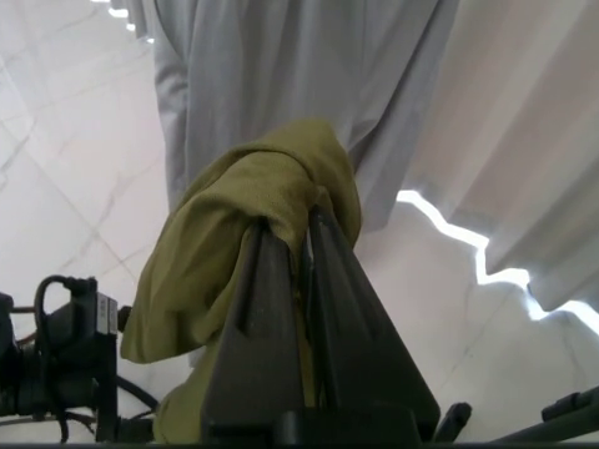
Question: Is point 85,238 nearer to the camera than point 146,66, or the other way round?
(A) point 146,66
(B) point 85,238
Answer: B

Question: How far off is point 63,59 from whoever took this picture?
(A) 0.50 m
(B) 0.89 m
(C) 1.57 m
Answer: C

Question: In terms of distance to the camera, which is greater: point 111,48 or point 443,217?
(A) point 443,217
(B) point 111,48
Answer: B

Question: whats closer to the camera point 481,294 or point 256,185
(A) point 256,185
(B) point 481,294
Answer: A

